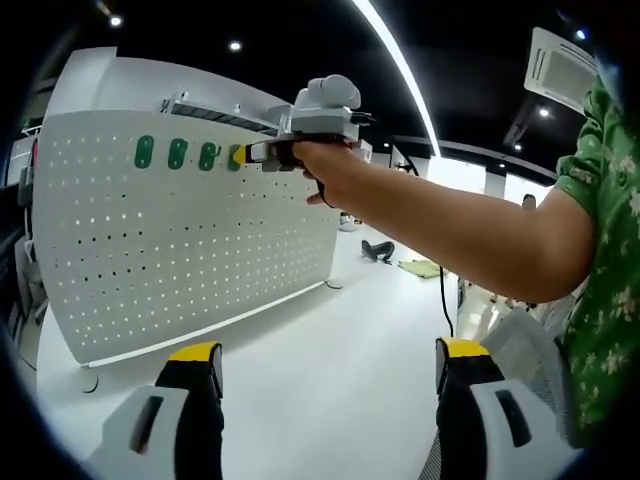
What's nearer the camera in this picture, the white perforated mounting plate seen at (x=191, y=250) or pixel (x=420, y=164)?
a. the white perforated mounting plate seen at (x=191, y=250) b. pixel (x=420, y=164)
a. the white perforated mounting plate seen at (x=191, y=250)

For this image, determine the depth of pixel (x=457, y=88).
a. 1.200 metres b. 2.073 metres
b. 2.073 metres

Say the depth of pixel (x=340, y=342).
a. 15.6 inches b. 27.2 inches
a. 15.6 inches

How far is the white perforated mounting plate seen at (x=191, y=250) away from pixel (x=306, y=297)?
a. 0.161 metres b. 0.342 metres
b. 0.342 metres

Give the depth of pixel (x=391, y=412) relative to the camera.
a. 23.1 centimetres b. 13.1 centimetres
a. 23.1 centimetres

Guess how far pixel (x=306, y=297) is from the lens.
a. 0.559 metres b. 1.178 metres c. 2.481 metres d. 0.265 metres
a. 0.559 metres

